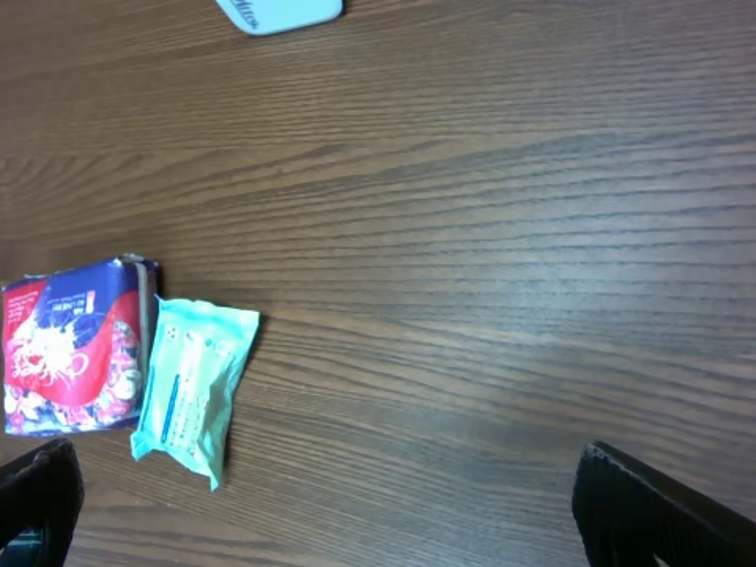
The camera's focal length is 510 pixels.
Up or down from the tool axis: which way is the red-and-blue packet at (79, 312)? Go down.
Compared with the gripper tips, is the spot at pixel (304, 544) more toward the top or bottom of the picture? The spot at pixel (304, 544) is closer to the bottom edge than the gripper tips.
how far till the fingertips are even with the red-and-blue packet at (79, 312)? 25.9cm from the fingertips.
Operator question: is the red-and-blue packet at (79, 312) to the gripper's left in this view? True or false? True
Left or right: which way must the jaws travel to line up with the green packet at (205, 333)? From what I can see, left.
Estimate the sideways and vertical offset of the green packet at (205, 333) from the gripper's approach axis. Move the gripper 8.7cm left and 11.6cm down.
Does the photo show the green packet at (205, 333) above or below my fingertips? The green packet at (205, 333) appears above the fingertips in the photo.
